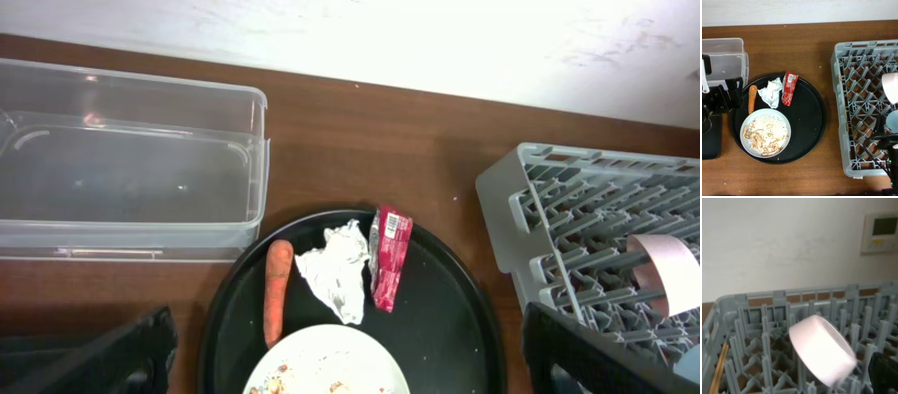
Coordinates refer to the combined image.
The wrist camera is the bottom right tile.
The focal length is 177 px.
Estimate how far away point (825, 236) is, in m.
0.59
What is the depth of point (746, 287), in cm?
63.6
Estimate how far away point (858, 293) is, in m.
0.47
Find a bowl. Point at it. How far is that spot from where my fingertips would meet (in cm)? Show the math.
Where the fingertips would meet: pixel (781, 360), depth: about 9.5 cm
Bowl: pixel (823, 350), depth: about 24.0 cm
Forward = object depth - fingertip depth = 24.0 - 9.5 = 14.5 cm
Right of the fingertips: about 5.7 cm
Down from the fingertips: about 4.0 cm
Total distance = sqrt(forward^2 + right^2 + down^2) = sqrt(14.5^2 + 5.7^2 + 4.0^2) = 16.1 cm
